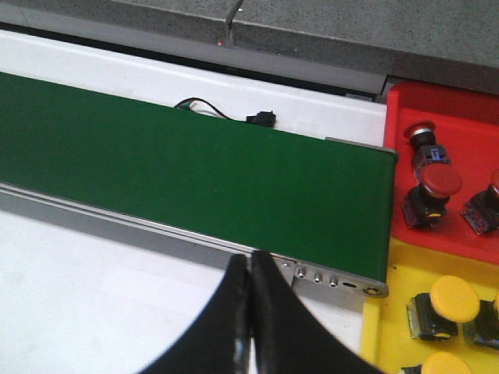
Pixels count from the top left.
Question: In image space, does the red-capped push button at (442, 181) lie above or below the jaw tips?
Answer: above

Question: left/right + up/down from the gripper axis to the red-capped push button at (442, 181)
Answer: right: 7.4 in / down: 2.6 in

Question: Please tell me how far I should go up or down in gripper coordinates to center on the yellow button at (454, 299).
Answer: down: 5.1 in

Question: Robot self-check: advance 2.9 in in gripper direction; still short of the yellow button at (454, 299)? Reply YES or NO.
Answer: YES

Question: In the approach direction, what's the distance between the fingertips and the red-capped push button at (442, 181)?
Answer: 10.2 in

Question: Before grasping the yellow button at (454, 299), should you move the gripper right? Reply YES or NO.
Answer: YES

